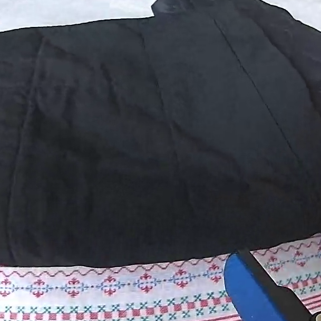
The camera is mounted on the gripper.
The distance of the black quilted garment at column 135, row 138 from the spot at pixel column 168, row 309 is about 6 in.
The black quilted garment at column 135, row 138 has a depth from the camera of 13 in.
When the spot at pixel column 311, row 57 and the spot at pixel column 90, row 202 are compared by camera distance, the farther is the spot at pixel column 311, row 57.
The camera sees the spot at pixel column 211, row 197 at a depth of 11 in.
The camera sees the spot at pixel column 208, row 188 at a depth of 11 in.
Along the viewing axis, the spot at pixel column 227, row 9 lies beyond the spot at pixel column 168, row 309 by 10 in.
